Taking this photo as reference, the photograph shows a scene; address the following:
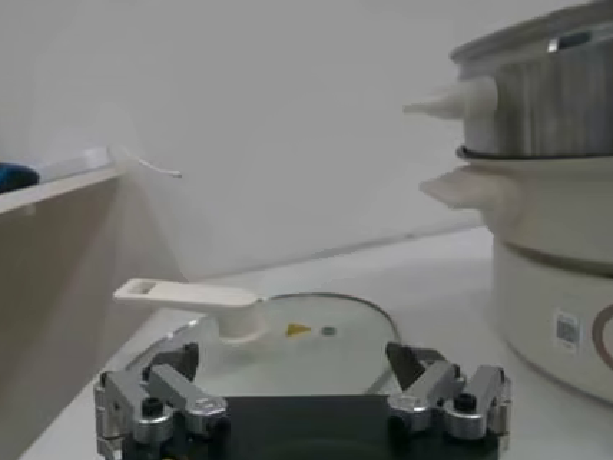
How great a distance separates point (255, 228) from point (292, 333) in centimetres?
32.8

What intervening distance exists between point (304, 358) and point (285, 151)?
1.271ft

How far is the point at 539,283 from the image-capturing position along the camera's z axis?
301 mm

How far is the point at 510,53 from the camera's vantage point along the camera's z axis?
10.68 inches

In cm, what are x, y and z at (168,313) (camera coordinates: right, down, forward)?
(-19.8, 11.9, 65.8)

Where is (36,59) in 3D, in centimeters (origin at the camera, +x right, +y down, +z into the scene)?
(-43.8, -27.6, 73.5)

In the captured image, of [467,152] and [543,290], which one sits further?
[467,152]

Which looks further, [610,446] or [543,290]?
[543,290]

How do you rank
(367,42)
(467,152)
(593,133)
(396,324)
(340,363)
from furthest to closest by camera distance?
(367,42) → (396,324) → (340,363) → (467,152) → (593,133)

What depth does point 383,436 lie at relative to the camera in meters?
0.154

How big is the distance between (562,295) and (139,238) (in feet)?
2.161

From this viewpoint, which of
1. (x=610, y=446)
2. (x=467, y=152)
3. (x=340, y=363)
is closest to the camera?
(x=610, y=446)

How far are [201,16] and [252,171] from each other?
0.237 metres

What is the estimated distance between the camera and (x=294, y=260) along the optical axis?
2.470ft

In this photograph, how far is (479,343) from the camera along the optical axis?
398mm

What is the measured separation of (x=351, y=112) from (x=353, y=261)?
214 mm

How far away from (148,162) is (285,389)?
50.0 centimetres

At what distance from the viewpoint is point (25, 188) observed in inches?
20.04

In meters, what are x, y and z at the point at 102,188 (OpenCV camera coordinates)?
(-0.343, -0.070, 0.769)

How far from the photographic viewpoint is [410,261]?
2.068 ft

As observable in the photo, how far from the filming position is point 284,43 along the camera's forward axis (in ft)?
2.246

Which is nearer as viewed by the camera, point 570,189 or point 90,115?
point 570,189

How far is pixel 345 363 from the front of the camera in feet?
1.283
